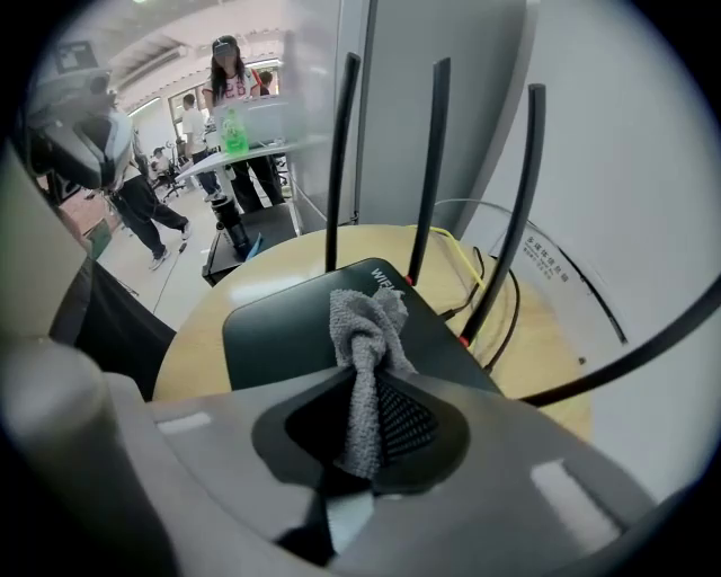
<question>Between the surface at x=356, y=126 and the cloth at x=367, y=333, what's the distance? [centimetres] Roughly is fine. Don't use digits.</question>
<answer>thirty-one centimetres</answer>
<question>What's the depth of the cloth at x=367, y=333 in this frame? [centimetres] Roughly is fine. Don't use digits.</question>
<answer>eleven centimetres</answer>
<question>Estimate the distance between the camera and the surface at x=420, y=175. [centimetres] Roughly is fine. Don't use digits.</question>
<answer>thirty-five centimetres</answer>
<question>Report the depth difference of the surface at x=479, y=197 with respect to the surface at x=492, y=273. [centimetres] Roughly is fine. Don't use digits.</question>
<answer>thirty-eight centimetres</answer>
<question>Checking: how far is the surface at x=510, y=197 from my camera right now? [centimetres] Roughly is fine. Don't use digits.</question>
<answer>twenty-five centimetres</answer>
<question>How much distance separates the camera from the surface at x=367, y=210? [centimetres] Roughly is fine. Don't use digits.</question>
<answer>thirty-seven centimetres</answer>
